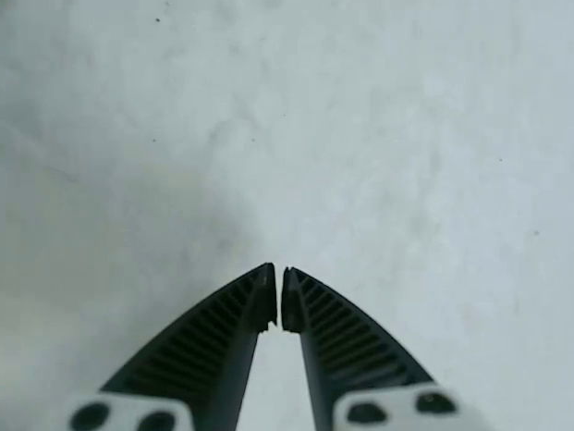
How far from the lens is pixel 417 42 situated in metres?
0.152

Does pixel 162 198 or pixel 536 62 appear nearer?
pixel 162 198

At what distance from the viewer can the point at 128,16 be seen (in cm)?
13.4

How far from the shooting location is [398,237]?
0.498 ft

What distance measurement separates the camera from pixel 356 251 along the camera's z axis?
149 mm

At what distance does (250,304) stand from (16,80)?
9.9 cm

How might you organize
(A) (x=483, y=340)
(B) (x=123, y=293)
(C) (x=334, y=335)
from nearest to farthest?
(C) (x=334, y=335) < (B) (x=123, y=293) < (A) (x=483, y=340)

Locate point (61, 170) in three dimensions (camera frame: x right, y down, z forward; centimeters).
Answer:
(-7.0, -1.4, 13.1)

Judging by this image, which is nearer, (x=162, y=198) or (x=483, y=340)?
(x=162, y=198)

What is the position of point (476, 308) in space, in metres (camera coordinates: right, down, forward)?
(0.072, 0.035, 0.158)

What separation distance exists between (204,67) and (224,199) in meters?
0.044

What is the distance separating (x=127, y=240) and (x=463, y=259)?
120 millimetres

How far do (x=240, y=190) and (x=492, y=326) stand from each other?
0.109 m

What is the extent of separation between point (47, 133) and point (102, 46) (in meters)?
0.032

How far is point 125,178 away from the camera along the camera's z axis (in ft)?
0.442

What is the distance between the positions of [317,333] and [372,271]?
0.058m

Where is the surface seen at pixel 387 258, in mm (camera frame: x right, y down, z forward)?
(37, 16, 151)

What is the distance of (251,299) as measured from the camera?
4.45 inches

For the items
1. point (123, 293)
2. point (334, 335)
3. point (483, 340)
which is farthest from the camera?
point (483, 340)

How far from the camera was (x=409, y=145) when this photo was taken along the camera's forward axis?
0.499 feet

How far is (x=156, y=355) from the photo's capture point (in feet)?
0.300

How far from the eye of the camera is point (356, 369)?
0.087 metres

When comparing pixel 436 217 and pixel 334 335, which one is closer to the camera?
pixel 334 335
